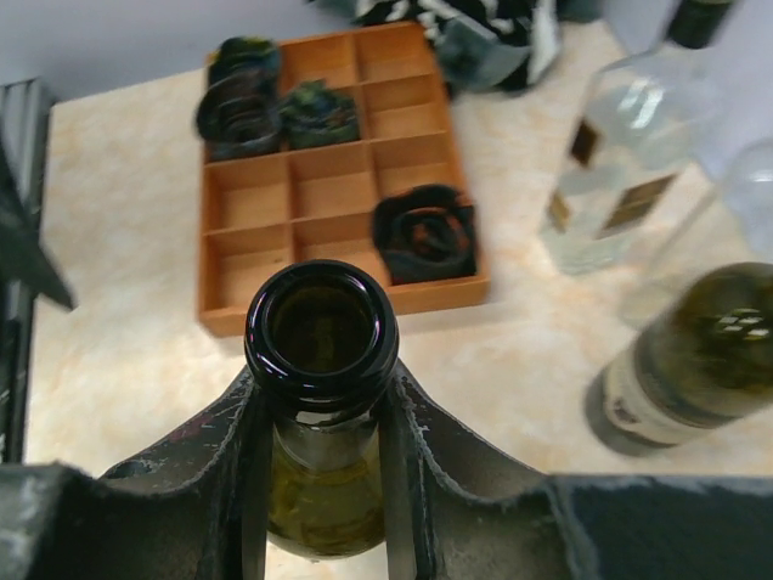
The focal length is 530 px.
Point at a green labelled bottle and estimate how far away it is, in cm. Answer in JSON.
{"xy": [737, 349], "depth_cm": 25.9}
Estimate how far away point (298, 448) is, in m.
0.099
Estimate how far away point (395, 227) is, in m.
0.472
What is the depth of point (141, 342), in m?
0.516
